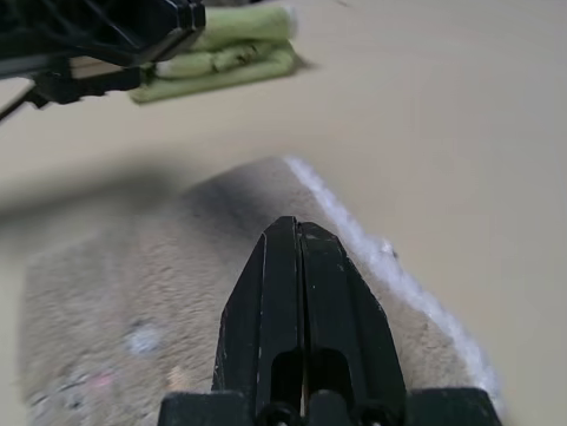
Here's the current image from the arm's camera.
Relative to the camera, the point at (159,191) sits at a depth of 30.5 cm.
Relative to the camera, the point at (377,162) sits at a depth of 32.4 cm.
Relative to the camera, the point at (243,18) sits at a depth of 42.4 cm.
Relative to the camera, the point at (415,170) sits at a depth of 31.3 cm.
